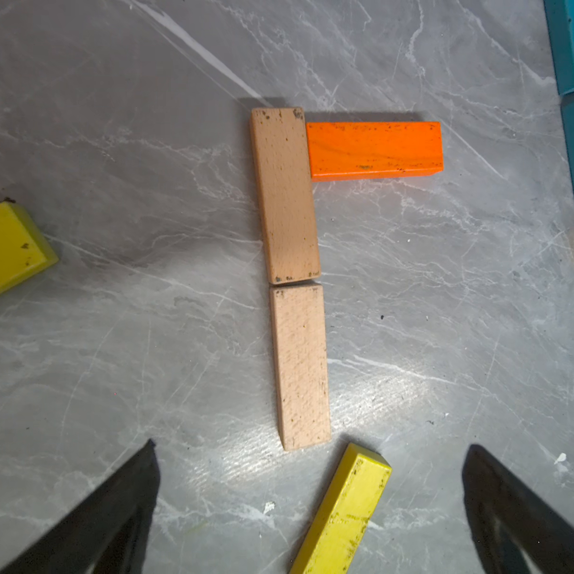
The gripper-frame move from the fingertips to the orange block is 4 centimeters to the right, 7 centimeters up and 14 centimeters forward.
